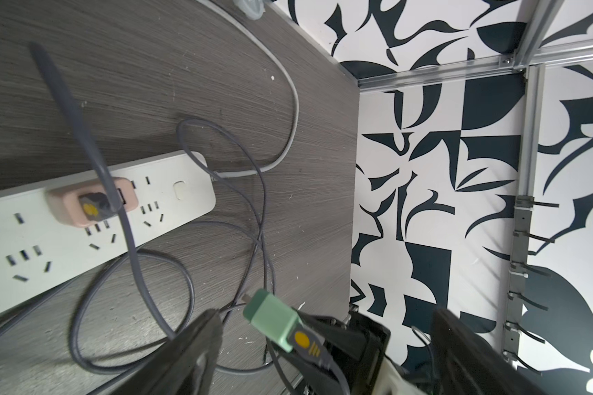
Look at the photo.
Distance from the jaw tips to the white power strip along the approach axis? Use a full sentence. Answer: To be level with the white power strip, the gripper must still advance 8.2 cm.
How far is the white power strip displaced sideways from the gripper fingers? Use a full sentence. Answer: The side-to-side move that centers the gripper on the white power strip is 20.6 cm left.
